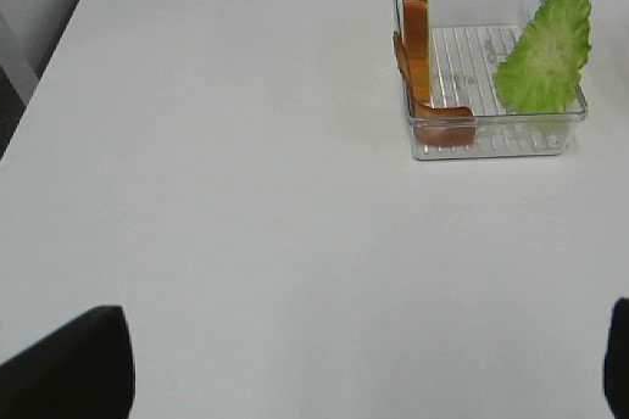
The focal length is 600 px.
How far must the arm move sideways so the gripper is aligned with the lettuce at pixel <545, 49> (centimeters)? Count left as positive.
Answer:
-15.6
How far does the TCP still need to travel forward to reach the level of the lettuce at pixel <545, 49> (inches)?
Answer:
16.3
